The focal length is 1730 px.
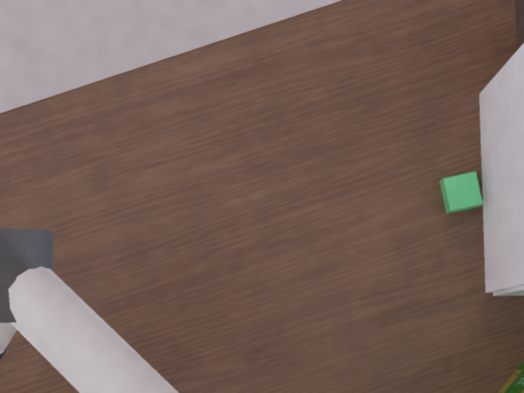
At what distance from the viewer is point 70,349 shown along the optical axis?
134.0 cm

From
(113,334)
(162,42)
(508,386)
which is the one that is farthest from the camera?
(162,42)

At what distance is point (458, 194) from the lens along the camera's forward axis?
5.708 ft

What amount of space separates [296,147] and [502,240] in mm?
255

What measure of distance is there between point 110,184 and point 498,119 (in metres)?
0.405

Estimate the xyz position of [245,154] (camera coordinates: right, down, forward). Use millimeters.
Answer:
(-17, -43, 1777)

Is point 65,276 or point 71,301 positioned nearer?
point 71,301

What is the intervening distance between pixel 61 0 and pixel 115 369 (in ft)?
4.956

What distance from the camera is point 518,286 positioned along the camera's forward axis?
62.61 inches

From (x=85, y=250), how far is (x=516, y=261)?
46.2 cm

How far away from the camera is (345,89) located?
1783 mm

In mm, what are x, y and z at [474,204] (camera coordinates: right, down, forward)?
(214, 8, 1739)

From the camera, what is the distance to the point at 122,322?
5.782 ft

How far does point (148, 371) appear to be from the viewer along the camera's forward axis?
132.5 centimetres

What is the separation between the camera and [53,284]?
1.380 m

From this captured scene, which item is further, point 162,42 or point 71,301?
point 162,42

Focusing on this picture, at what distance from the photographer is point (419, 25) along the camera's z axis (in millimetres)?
1789

